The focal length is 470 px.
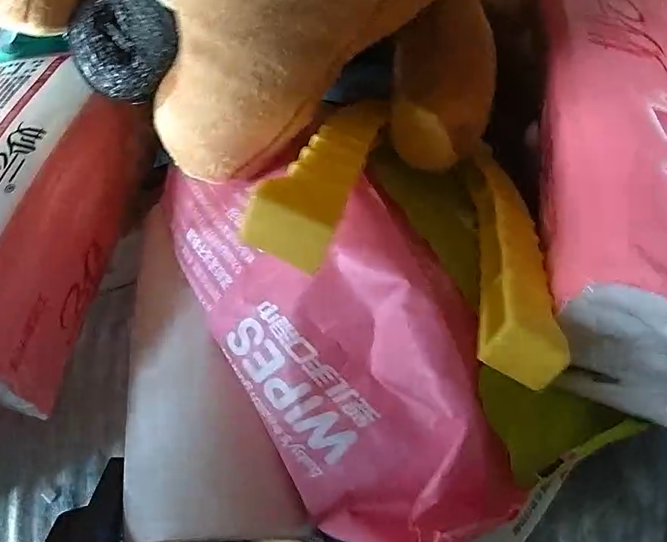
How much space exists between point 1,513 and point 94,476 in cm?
3.6

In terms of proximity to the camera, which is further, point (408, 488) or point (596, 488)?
point (596, 488)

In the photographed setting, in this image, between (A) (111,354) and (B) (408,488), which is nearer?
(B) (408,488)

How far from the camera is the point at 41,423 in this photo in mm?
126

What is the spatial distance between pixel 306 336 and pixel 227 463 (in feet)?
0.096

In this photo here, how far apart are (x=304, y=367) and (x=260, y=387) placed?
0.011 meters

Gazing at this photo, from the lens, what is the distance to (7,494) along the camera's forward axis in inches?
4.23

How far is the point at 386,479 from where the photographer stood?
0.069m

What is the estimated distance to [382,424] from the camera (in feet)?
0.232

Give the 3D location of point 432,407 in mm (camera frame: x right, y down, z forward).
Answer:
(15, 20, 67)

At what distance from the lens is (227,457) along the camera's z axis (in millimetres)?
81

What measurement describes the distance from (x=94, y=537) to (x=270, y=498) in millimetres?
36

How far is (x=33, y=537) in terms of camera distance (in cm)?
10.0

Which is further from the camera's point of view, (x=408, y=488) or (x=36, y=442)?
(x=36, y=442)

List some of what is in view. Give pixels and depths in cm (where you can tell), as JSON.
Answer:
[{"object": "pink wipes pack", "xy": [307, 363], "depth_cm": 7.7}, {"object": "white roll", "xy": [206, 424], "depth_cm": 8.5}, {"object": "yellow clip", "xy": [517, 279]}]

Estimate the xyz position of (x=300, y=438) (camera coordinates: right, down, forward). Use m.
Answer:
(-0.005, 0.029, 0.077)

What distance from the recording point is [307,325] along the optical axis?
0.257 feet

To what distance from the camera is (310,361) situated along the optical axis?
0.251 ft
